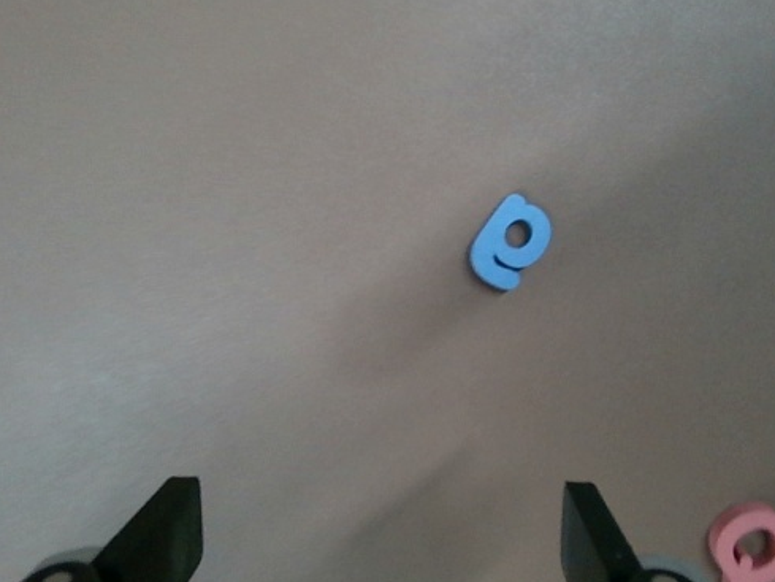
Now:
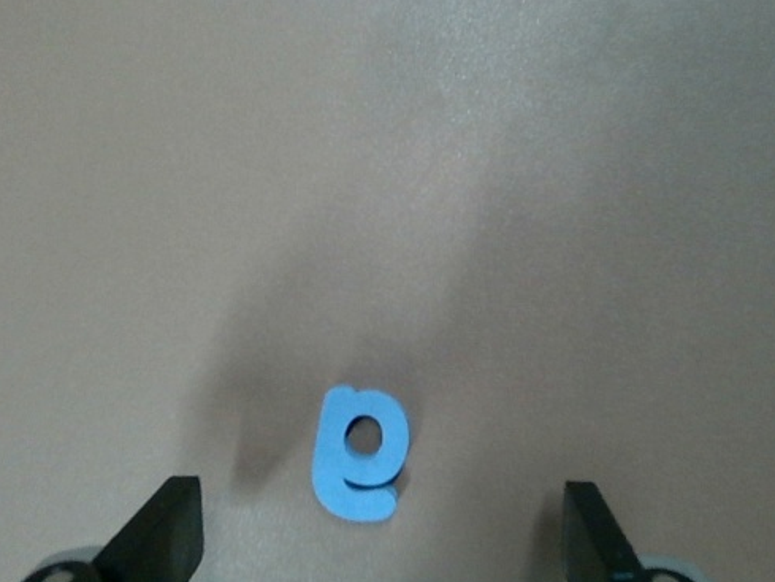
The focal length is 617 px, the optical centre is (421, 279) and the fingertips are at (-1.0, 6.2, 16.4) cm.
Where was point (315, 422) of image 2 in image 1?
[492, 212]
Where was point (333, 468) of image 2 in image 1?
[492, 244]
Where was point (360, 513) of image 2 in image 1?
[495, 279]
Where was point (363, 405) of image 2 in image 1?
[528, 213]
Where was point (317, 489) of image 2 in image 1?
[476, 252]
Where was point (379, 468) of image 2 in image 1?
[519, 257]
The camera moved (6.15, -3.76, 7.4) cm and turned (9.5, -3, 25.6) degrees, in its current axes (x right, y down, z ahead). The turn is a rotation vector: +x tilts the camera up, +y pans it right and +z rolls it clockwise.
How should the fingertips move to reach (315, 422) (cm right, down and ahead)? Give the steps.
Same point in image 1: (492, 212)
Lens distortion: small
With the camera's turn undone = (492, 212) rotated by (-9.5, 3, -25.6) degrees = (510, 280)
Parallax in x = 510 − 315 = 195 px
Pixels from centre = 510 − 421 = 89 px
Depth = (focal length × move right − pixels from centre × move ahead) ÷ parallax = (617 × 6.15 − 89 × 7.4) ÷ 195 = (3794.55 − 658.6) ÷ 195 = 3135.95 ÷ 195 = 16.1 cm
Right of the camera = (x − centre x) × depth ÷ focal length = (315 − 421) × 16.1 ÷ 617 = -2.8 cm
Down from the camera = (y − centre y) × depth ÷ focal length = (422 − 279) × 16.1 ÷ 617 = 3.7 cm
From the fingertips = (right, down, depth) − fingertips = (-2.8, 3.7, 16.1) − (-1.0, 6.2, 16.4) = (-1.8, -2.5, -0.3) cm
Between the fingers? no
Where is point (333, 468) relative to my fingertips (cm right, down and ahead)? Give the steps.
Same point in image 1: (492, 244)
Lens distortion: small
With the camera's turn undone = (492, 244) rotated by (-9.5, 3, -25.6) degrees = (524, 309)
Parallax in x = 524 − 333 = 191 px
Pixels from centre = 524 − 421 = 103 px
Depth = (focal length × move right − pixels from centre × move ahead) ÷ parallax = (617 × 6.15 − 103 × 7.4) ÷ 191 = (3794.55 − 762.2) ÷ 191 = 3032.35 ÷ 191 = 15.9 cm
Right of the camera = (x − centre x) × depth ÷ focal length = (333 − 421) × 15.9 ÷ 617 = -2.3 cm
Down from the camera = (y − centre y) × depth ÷ focal length = (468 − 279) × 15.9 ÷ 617 = 4.9 cm
From the fingertips = (right, down, depth) − fingertips = (-2.3, 4.9, 15.9) − (-1.0, 6.2, 16.4) = (-1.3, -1.3, -0.5) cm
Between the fingers? maybe
